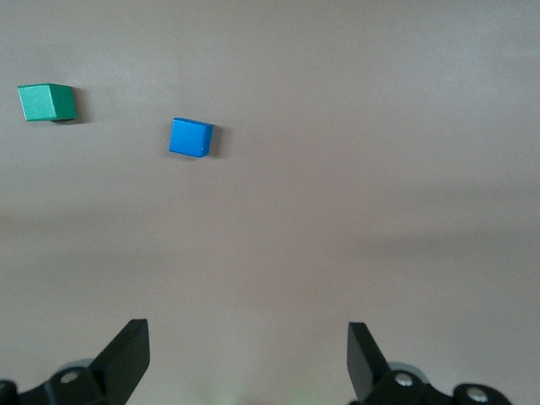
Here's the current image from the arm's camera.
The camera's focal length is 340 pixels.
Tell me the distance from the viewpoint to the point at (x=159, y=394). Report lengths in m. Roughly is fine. That's 0.67 meters.
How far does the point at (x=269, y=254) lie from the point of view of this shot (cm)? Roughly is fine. Roughly 58 centimeters from the viewpoint.
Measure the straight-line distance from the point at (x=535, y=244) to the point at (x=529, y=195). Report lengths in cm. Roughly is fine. I'd say 8 centimeters.
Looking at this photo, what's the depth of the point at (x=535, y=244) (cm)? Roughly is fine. That's 55 centimeters.
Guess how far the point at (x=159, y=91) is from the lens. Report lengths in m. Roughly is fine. Roughly 0.53 meters.
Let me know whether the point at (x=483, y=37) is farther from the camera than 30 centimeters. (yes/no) Yes.
